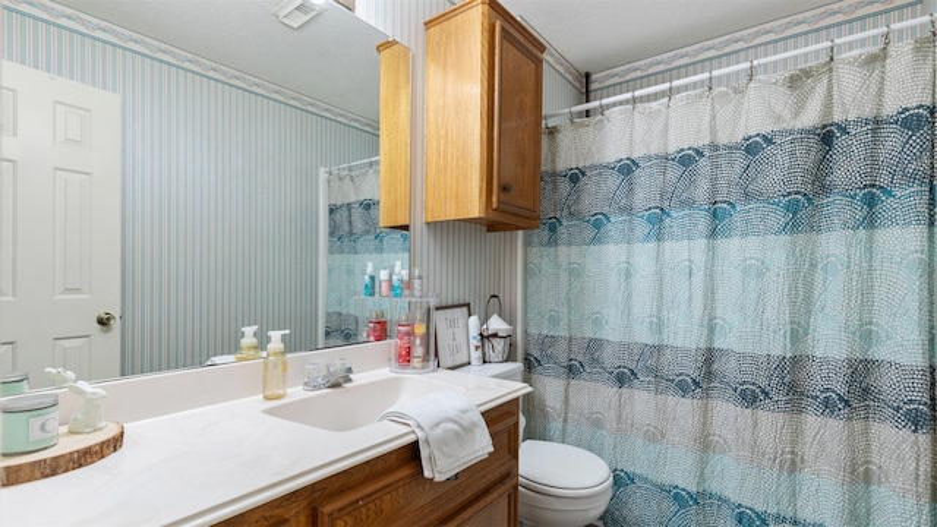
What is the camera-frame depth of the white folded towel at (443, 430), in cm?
101.3
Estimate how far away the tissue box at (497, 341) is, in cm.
195.5
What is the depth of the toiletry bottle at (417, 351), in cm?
155.1
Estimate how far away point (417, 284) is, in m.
1.635
